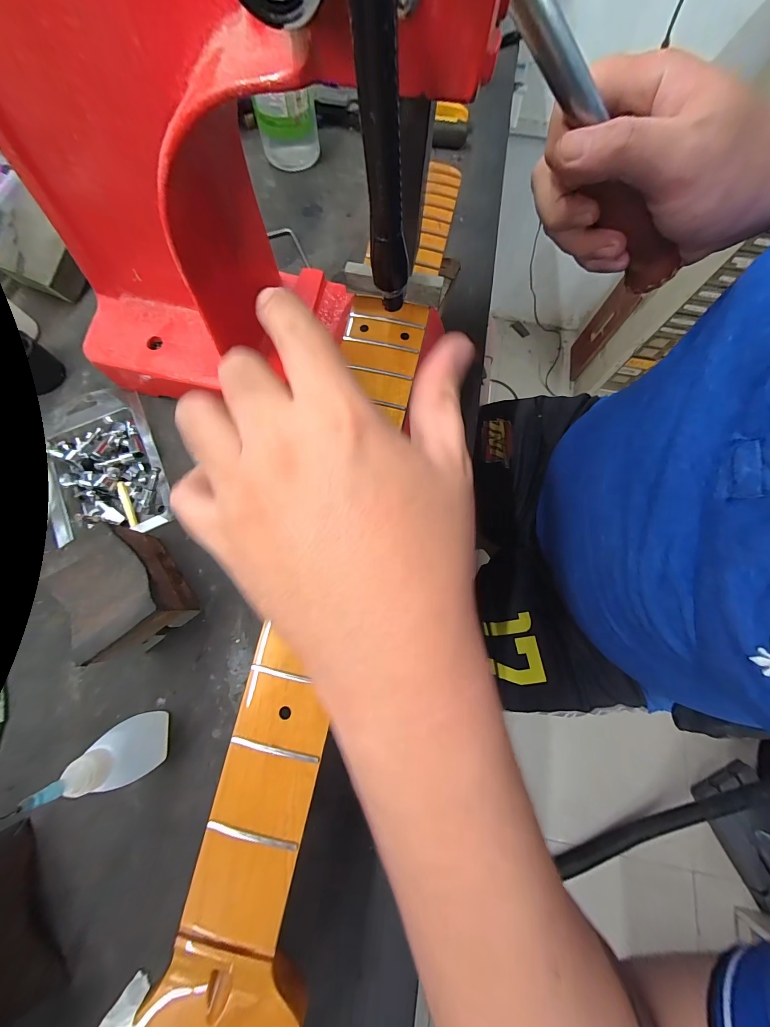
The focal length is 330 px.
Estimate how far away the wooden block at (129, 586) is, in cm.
22.6
